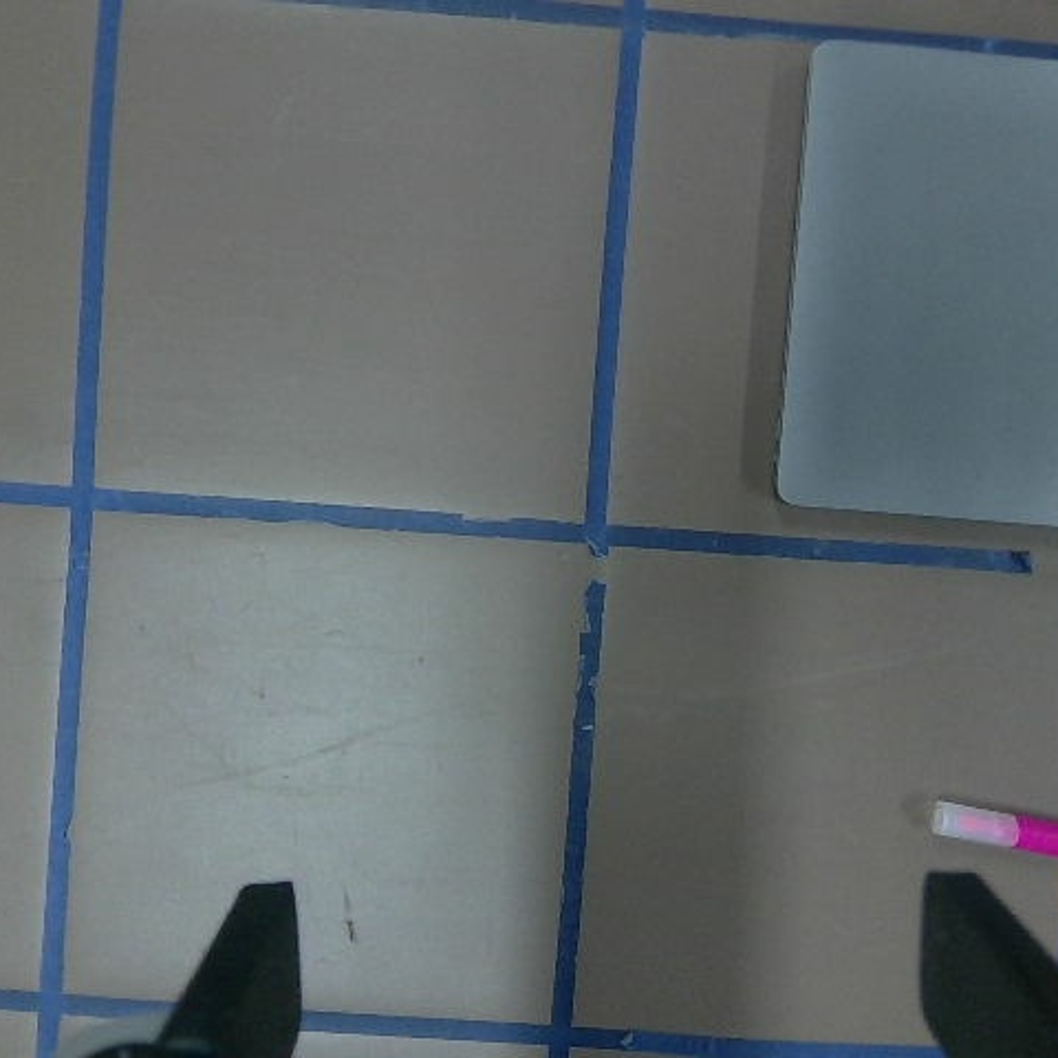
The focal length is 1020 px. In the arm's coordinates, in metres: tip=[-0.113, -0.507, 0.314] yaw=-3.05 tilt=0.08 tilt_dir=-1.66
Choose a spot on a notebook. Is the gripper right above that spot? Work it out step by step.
Notebook: at (1006, 314)
Where the gripper would land: (541, 638)
Error right in the picture: about 0.217 m
Error up in the picture: about 0.148 m
Picture right, in the arm's axes = (cos(yaw), sin(yaw)) = (cos(-3.05), sin(-3.05)) = (-0.996, -0.091)
Picture up, in the arm's axes = (-sin(yaw), cos(yaw)) = (0.091, -0.996)
Move = error right * picture right + error up * picture up = 0.217 * (-0.996, -0.091) + 0.148 * (0.091, -0.996) = (-0.203, -0.167) m
Goal = tip + move = (-0.113, -0.507) + (-0.203, -0.167) = (-0.316, -0.674) m
Distance to move = sqrt((-0.203)^2 + (-0.167)^2) = 0.263 m
Lined up (within 0.02 m)? 0.263 >= 0.02, so no
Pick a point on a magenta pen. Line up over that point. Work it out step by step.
Magenta pen: at (955, 821)
Where the gripper would land: (541, 638)
Error right in the picture: about 0.193 m
Error up in the picture: about -0.088 m
Picture right, in the arm's axes = (cos(yaw), sin(yaw)) = (cos(-3.05), sin(-3.05)) = (-0.996, -0.091)
Picture up, in the arm's axes = (-sin(yaw), cos(yaw)) = (0.091, -0.996)
Move = error right * picture right + error up * picture up = 0.193 * (-0.996, -0.091) + (-0.088) * (0.091, -0.996) = (-0.200, 0.070) m
Goal = tip + move = (-0.113, -0.507) + (-0.200, 0.070) = (-0.313, -0.437) m
Distance to move = sqrt((-0.200)^2 + 0.070^2) = 0.212 m
Lined up to begin with (within 0.02 m)? 0.212 >= 0.02, so no
